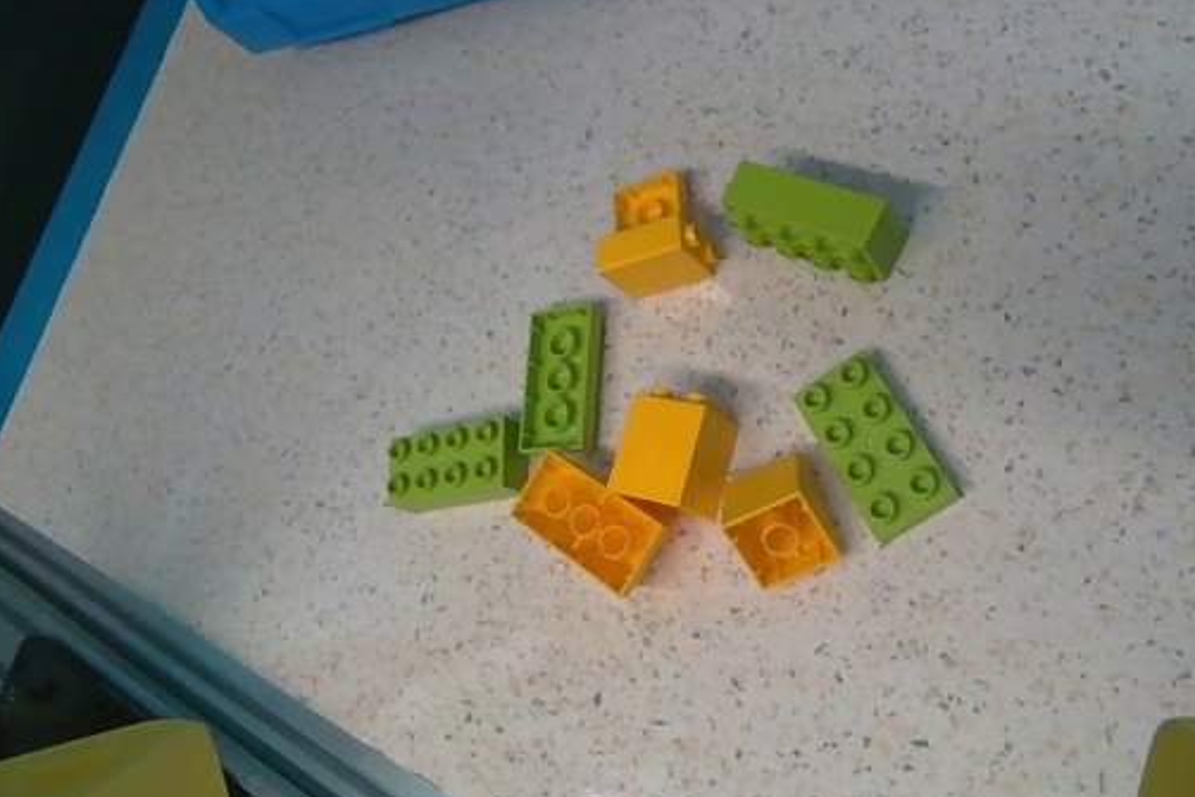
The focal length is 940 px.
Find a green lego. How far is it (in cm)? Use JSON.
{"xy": [891, 472], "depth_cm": 32.3}
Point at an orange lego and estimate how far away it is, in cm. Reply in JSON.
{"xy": [605, 531], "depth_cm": 35.7}
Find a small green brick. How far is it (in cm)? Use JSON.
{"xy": [458, 465], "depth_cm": 39.8}
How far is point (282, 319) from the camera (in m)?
0.511
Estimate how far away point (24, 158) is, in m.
0.663
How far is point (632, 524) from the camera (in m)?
0.355
